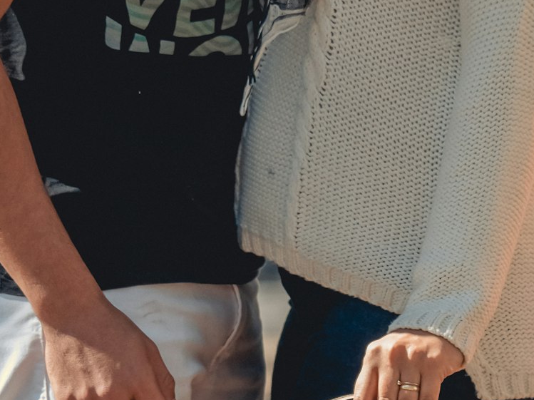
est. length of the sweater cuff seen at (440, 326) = 0.08 m.
